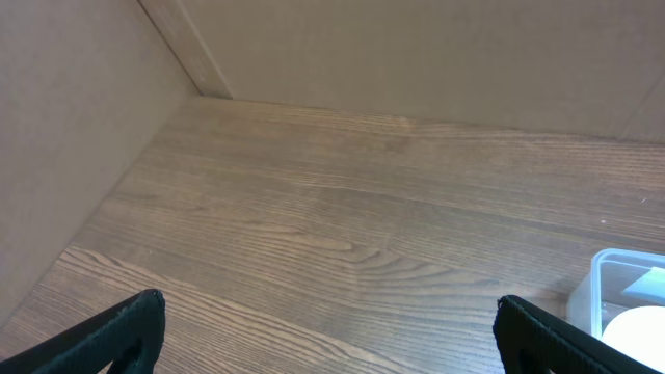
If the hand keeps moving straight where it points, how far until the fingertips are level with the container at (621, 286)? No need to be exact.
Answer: around 7 inches
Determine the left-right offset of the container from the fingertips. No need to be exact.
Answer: right 11 inches
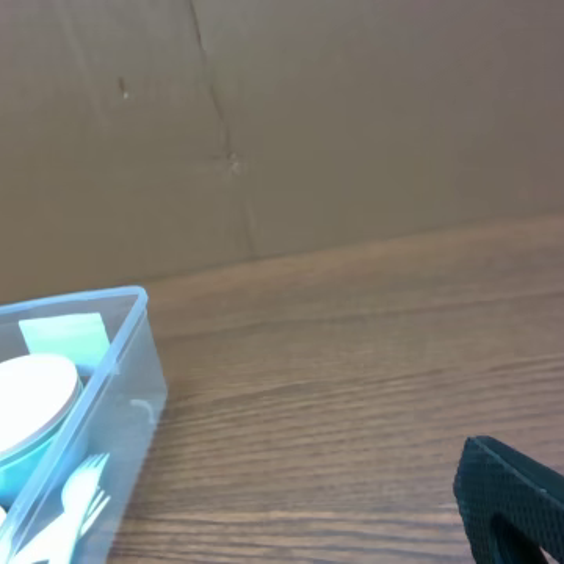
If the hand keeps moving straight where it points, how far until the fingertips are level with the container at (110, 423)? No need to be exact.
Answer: around 7 inches
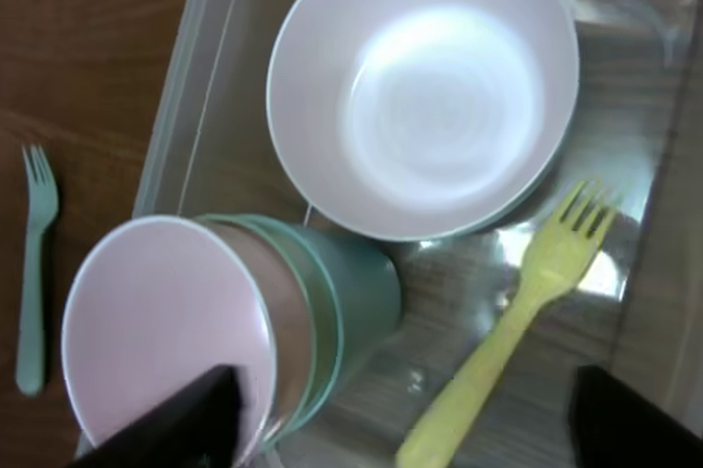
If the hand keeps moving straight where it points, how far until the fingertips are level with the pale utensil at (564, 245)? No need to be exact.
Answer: around 5 inches
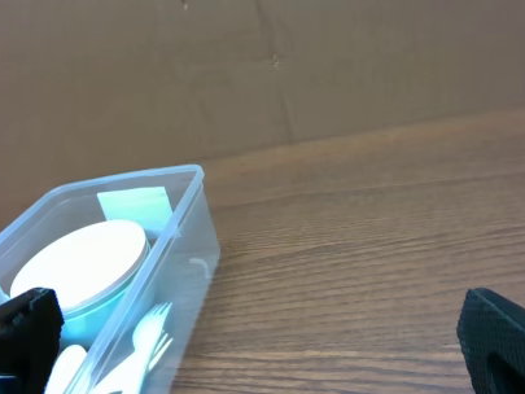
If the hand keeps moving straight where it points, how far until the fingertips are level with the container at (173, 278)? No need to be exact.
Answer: around 7 inches
